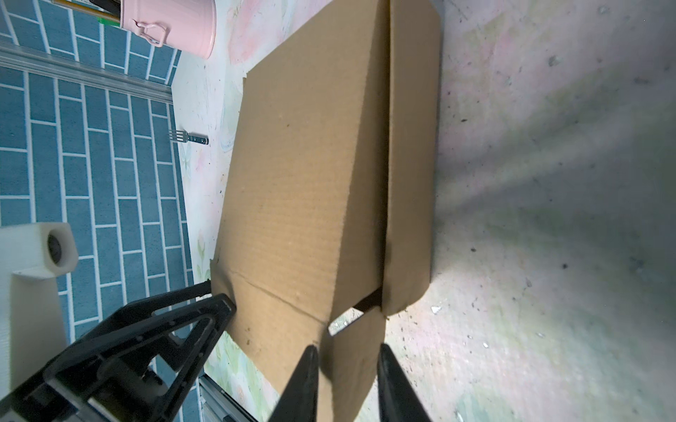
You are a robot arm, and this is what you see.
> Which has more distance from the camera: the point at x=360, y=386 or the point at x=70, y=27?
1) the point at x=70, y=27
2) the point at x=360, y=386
1
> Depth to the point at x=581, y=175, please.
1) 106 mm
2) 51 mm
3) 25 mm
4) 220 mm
1
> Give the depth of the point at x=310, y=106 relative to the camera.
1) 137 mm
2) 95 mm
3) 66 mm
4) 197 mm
1
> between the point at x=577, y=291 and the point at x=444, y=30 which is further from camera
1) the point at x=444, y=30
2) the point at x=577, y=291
1
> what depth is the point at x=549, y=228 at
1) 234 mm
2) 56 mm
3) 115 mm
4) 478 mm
3
